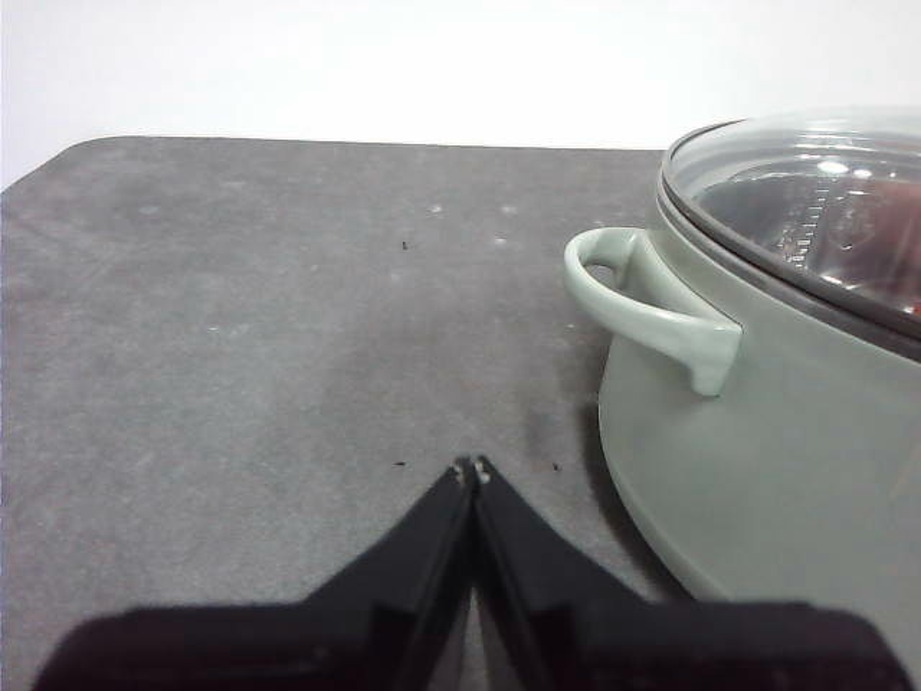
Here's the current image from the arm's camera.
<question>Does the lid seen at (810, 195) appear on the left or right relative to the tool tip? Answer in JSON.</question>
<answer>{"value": "right"}</answer>
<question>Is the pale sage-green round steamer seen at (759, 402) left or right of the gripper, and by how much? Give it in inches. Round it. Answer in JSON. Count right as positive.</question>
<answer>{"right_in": 3}</answer>
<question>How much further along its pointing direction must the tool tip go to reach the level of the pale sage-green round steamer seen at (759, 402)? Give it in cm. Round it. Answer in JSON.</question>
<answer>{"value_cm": 5}</answer>
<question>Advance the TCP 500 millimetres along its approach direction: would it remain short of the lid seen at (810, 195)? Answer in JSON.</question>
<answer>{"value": false}</answer>
